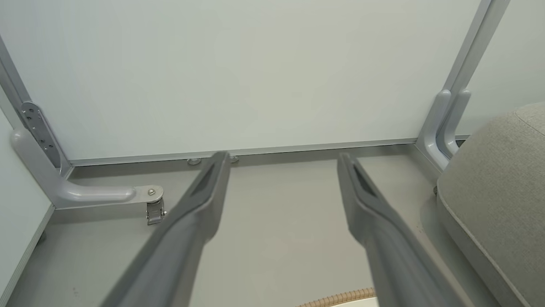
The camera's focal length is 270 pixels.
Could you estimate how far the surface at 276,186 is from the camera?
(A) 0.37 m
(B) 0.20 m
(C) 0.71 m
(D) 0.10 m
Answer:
C
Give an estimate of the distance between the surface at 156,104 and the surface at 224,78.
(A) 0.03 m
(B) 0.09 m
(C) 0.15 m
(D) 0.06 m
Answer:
C
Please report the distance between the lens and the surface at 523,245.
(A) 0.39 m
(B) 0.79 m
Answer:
A
